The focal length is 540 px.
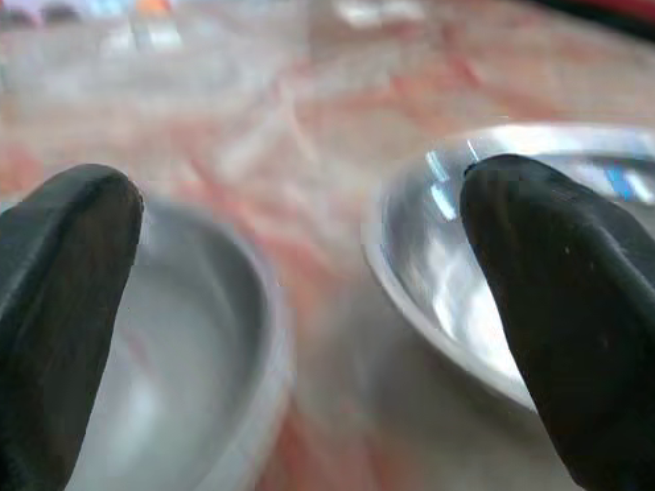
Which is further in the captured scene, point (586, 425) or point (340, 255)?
point (340, 255)

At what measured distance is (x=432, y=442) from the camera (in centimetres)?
15.0

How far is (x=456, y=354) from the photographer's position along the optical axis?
0.129 meters

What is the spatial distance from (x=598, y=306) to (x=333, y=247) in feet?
0.552

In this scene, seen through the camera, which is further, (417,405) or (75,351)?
(417,405)

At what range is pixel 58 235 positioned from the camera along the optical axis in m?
0.065

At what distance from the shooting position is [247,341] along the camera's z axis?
16.9cm

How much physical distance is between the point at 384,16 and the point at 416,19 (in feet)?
0.137

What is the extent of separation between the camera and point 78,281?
68mm

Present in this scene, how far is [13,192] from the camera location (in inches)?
11.42

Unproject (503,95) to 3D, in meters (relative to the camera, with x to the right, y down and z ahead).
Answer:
(0.123, -0.105, 0.383)

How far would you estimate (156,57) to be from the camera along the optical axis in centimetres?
58.1

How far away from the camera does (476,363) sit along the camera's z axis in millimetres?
125

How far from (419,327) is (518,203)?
0.198 feet

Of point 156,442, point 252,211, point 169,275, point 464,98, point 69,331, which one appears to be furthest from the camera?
point 464,98

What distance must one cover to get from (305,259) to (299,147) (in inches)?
4.98

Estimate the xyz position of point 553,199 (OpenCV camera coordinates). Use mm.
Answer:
(31, -6, 76)

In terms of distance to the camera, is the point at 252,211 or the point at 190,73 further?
the point at 190,73

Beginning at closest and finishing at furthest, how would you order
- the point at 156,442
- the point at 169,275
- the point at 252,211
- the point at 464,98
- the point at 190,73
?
the point at 156,442
the point at 169,275
the point at 252,211
the point at 464,98
the point at 190,73

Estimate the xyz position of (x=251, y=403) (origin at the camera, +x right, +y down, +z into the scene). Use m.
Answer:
(-0.021, 0.043, 0.143)

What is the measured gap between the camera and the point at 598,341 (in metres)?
0.066

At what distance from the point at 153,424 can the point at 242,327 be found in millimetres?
40

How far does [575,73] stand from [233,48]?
34.4 cm
